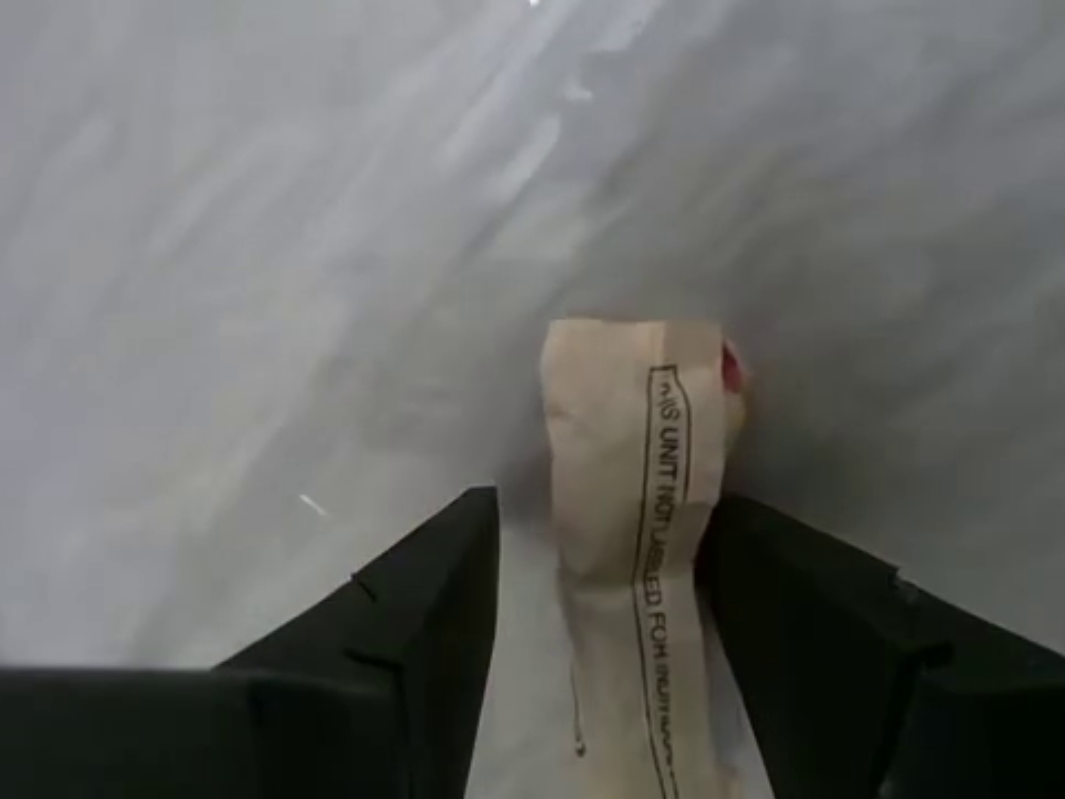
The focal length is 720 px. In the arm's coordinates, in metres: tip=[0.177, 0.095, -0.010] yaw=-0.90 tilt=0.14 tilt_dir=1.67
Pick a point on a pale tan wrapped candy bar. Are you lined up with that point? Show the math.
Pale tan wrapped candy bar: at (629, 533)
Spot straight below the gripper: (602, 532)
Error right in the picture ≈ 0.004 m
Error up in the picture ≈ 0.006 m
Picture right, in the arm's axes = (cos(yaw), sin(yaw)) = (cos(-0.90), sin(-0.90)) = (0.622, -0.783)
Picture up, in the arm's axes = (-sin(yaw), cos(yaw)) = (0.783, 0.622)
Move = error right × picture right + error up × picture up = 0.004 × (0.622, -0.783) + 0.006 × (0.783, 0.622) = (0.007, 0.001) m
Goal = tip + move = (0.177, 0.095) + (0.007, 0.001) = (0.184, 0.096) m
Distance to move = √(0.007² + 0.001²) = 0.007 m
Lined up (within 0.02 m)? 0.007 < 0.02, so yes
